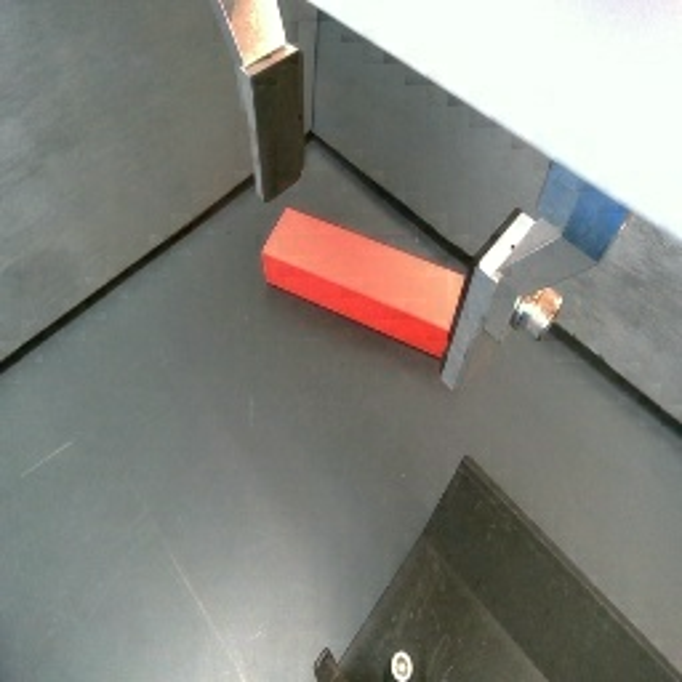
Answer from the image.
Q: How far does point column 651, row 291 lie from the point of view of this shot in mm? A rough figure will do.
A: Depth: 255 mm.
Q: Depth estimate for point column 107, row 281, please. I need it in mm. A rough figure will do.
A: Somewhere near 304 mm.
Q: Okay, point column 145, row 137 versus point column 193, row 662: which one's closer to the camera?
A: Point column 193, row 662, by the look of it.
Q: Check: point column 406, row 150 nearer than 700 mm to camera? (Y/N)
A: Y
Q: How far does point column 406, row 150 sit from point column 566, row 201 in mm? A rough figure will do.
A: About 258 mm apart.
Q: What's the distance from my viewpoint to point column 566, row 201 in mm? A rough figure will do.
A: 95 mm.
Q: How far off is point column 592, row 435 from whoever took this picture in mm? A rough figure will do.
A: I'd estimate 254 mm.
